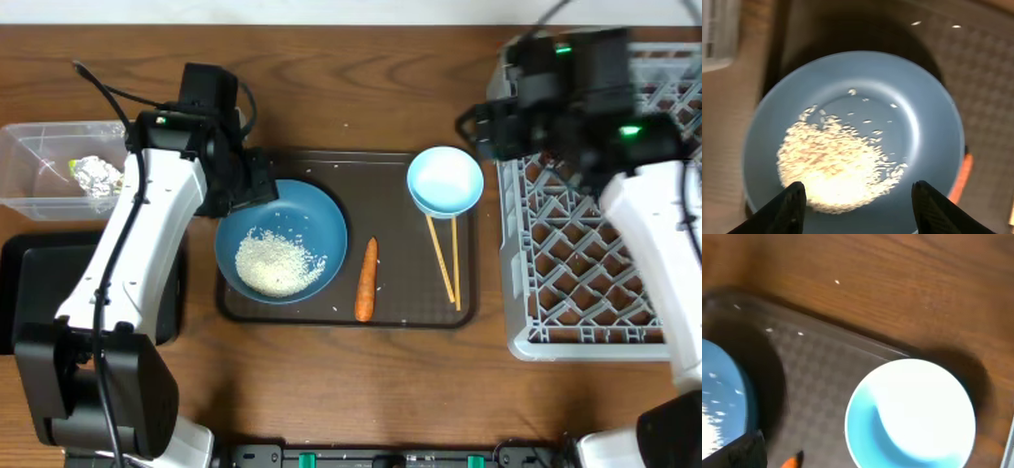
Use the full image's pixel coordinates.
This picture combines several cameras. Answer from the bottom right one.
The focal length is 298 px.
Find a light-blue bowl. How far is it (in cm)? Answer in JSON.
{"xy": [912, 422], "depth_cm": 31.6}
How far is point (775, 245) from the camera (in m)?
0.424
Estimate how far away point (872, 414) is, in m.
0.308
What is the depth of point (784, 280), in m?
0.404
